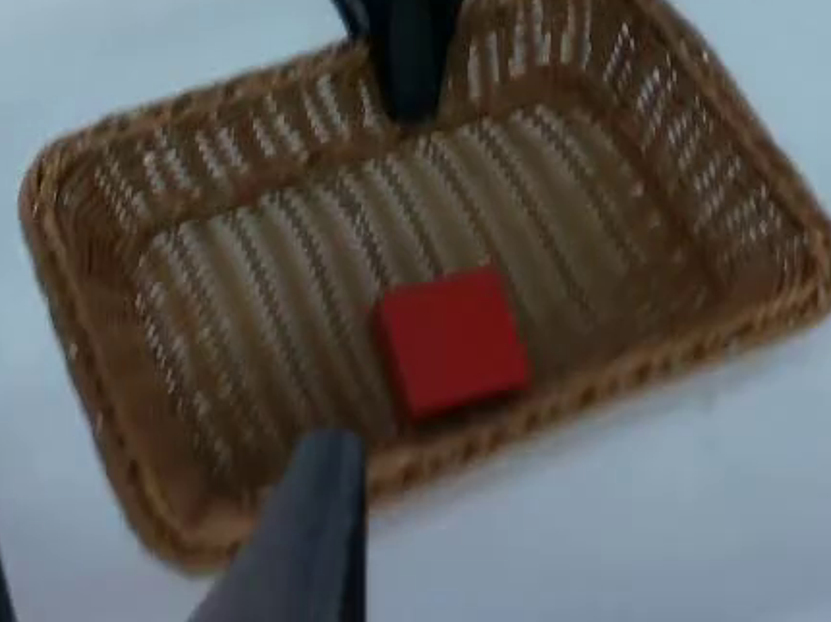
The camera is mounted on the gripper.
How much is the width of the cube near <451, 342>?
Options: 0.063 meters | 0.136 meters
0.063 meters
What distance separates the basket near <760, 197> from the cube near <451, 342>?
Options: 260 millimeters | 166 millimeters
166 millimeters
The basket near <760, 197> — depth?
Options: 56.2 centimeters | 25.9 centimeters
56.2 centimeters
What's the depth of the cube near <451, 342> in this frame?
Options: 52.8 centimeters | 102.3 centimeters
52.8 centimeters
